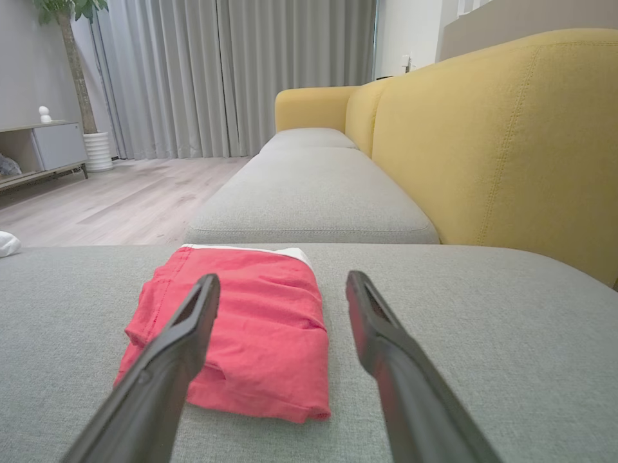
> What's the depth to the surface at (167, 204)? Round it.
196 centimetres.
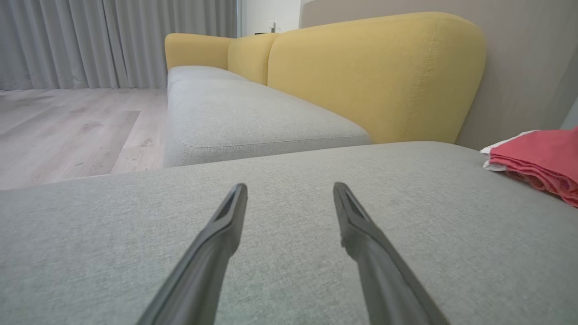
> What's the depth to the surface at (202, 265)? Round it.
6 centimetres.
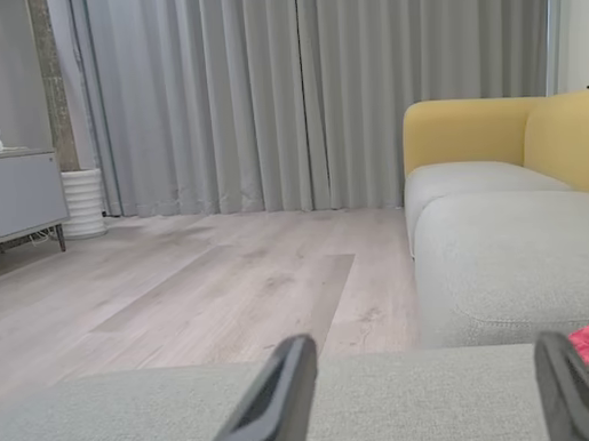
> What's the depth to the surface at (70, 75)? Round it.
404 centimetres.
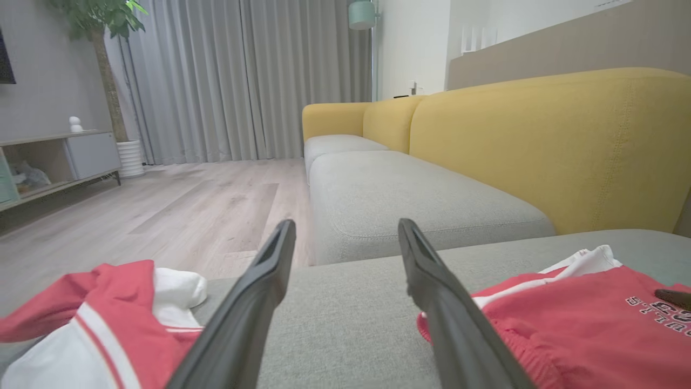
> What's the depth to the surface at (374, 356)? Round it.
22 centimetres.
